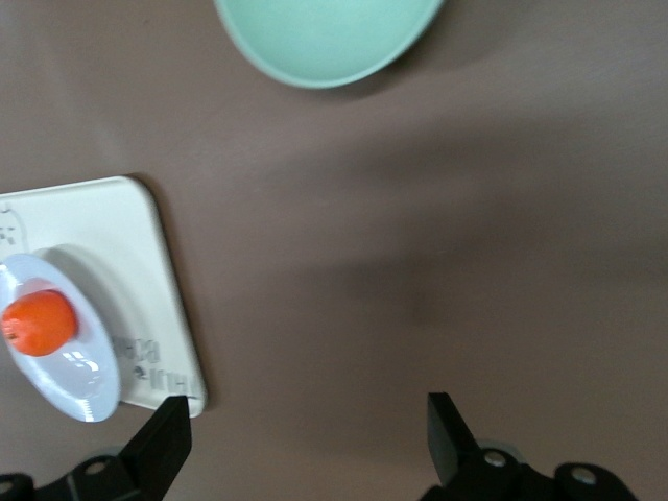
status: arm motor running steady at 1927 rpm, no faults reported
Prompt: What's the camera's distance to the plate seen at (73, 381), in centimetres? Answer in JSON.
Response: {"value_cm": 55.4}

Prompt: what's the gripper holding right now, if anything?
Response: nothing

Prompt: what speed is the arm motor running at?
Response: The arm motor is running at 1927 rpm.

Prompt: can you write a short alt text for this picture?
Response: An orange fruit on a small white dish over a white tray, with a mint green dish at the top and a black gripper at the bottom.

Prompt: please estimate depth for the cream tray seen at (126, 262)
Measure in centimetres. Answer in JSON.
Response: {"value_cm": 42.1}

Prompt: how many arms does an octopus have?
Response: An octopus has eight arms.

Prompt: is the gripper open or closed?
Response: it's open

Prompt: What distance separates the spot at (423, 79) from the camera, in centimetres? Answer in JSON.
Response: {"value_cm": 24.2}

